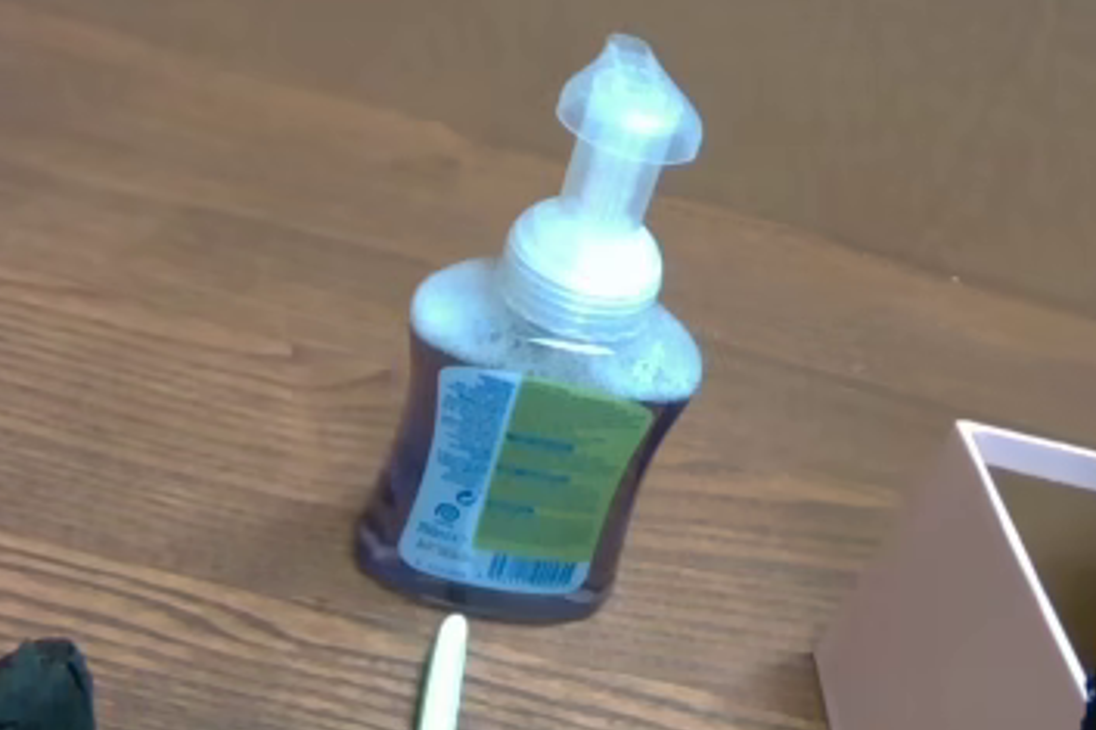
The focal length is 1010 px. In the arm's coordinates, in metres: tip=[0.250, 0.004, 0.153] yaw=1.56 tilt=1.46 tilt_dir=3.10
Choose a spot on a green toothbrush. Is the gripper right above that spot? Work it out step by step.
Green toothbrush: at (448, 653)
Going straight down, the gripper lands: below the picture
Gap right in the picture ≈ 0.005 m
Gap up in the picture ≈ 0.129 m
Picture right, in the arm's axes = (cos(yaw), sin(yaw)) = (cos(1.56), sin(1.56)) = (0.011, 1.000)
Picture up, in the arm's axes = (-sin(yaw), cos(yaw)) = (-1.000, 0.011)
Move = gap right × picture right + gap up × picture up = 0.005 × (0.011, 1.000) + 0.129 × (-1.000, 0.011) = (-0.129, 0.006) m
New position = tip + move = (0.250, 0.004) + (-0.129, 0.006) = (0.121, 0.010) m
Length of the move = √((-0.129)² + 0.006²) = 0.129 m
Lined up (within 0.02 m)? 0.129 ≥ 0.02, so no
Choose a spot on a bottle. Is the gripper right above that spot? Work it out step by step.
Bottle: at (551, 349)
Going straight down, the gripper lands: below the picture
Gap right in the picture ≈ 0.007 m
Gap up in the picture ≈ 0.152 m
Picture right, in the arm's axes = (cos(yaw), sin(yaw)) = (cos(1.56), sin(1.56)) = (0.011, 1.000)
Picture up, in the arm's axes = (-sin(yaw), cos(yaw)) = (-1.000, 0.011)
Move = gap right × picture right + gap up × picture up = 0.007 × (0.011, 1.000) + 0.152 × (-1.000, 0.011) = (-0.152, 0.009) m
New position = tip + move = (0.250, 0.004) + (-0.152, 0.009) = (0.098, 0.013) m
Length of the move = √((-0.152)² + 0.009²) = 0.152 m
Lined up (within 0.02 m)? 0.152 ≥ 0.02, so no
